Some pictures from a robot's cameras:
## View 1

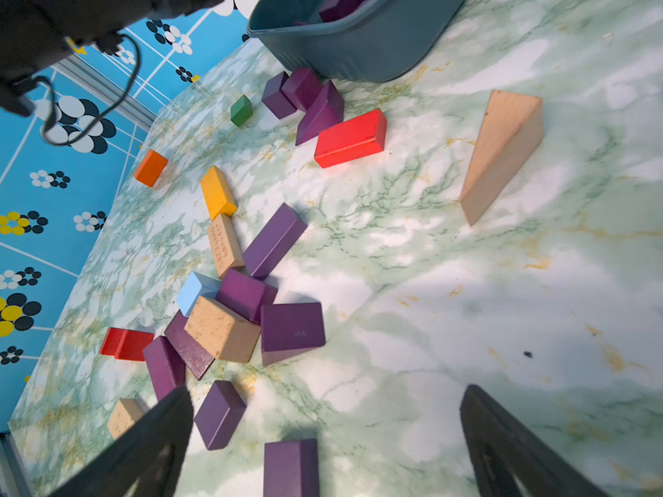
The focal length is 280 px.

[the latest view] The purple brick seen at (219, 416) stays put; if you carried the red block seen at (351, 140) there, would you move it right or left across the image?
left
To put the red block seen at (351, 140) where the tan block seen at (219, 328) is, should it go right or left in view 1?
left
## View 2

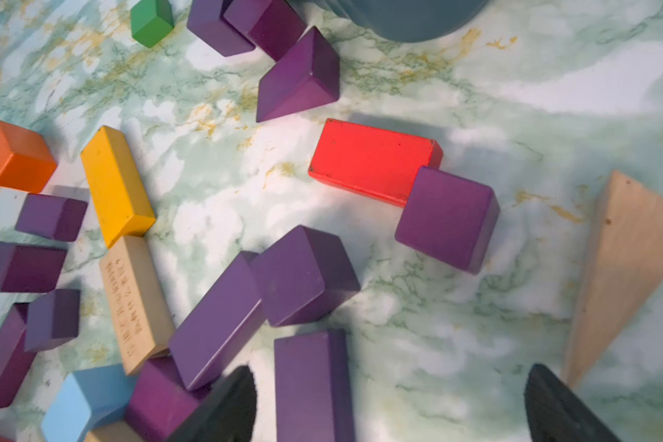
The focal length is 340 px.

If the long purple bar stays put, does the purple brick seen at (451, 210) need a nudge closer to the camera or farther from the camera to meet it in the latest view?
farther
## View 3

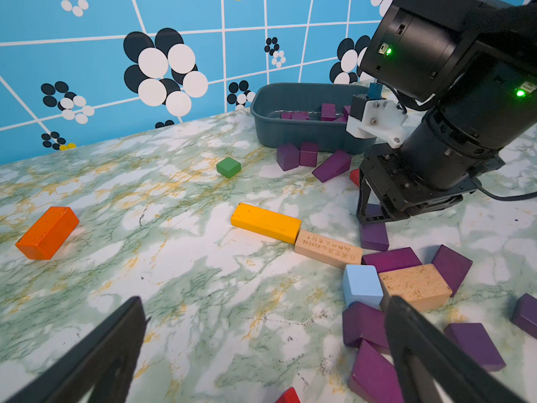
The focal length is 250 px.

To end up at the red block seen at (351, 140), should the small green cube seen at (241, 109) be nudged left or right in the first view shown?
right
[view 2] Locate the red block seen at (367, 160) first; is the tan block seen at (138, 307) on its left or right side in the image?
left
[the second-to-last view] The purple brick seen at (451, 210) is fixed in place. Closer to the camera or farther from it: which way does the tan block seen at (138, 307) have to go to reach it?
closer
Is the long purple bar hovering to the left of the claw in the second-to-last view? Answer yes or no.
yes
